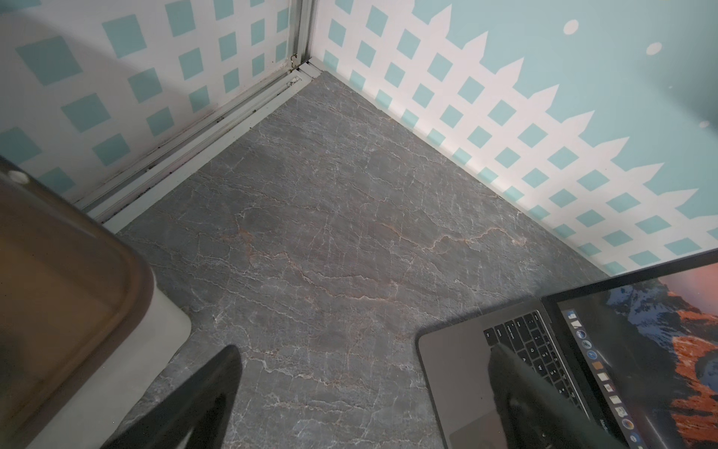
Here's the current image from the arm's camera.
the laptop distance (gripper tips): 37.5 centimetres
